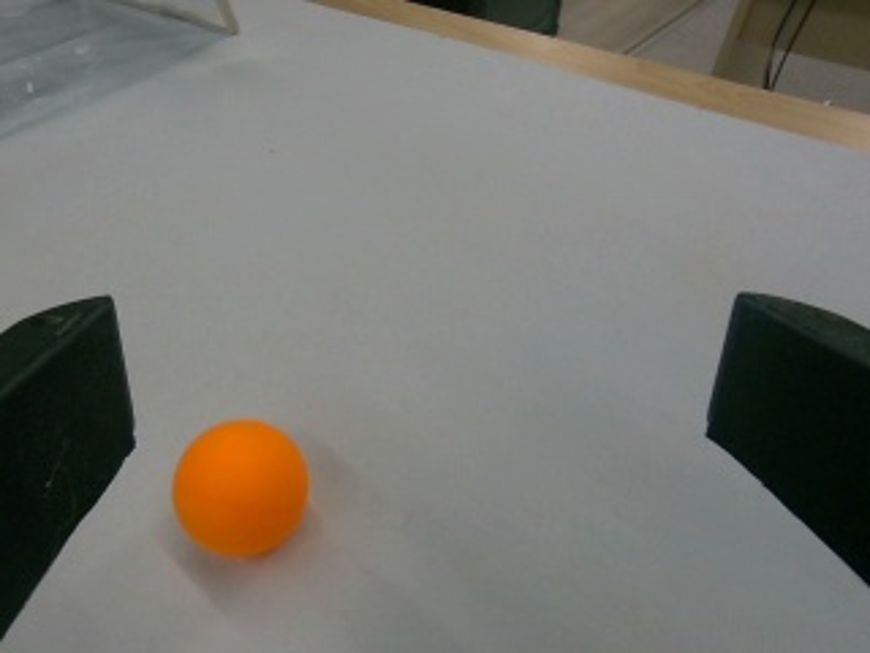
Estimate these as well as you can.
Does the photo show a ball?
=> yes
